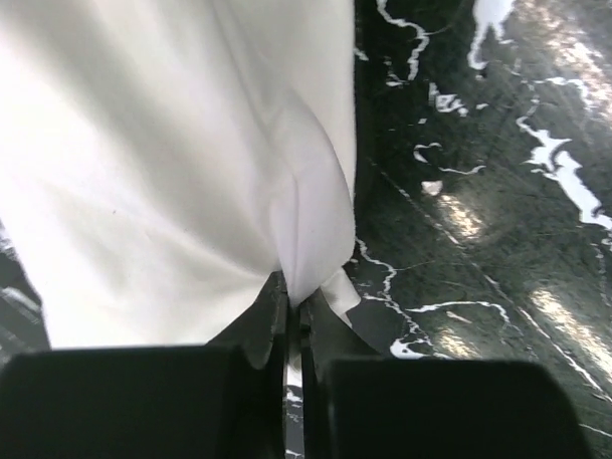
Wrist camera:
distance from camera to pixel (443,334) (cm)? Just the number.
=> 18
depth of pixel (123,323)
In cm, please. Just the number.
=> 22
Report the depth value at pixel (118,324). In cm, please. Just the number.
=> 22
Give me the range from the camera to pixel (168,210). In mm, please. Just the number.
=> 163
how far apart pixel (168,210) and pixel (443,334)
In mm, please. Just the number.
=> 133
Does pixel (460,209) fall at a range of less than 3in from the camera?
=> no
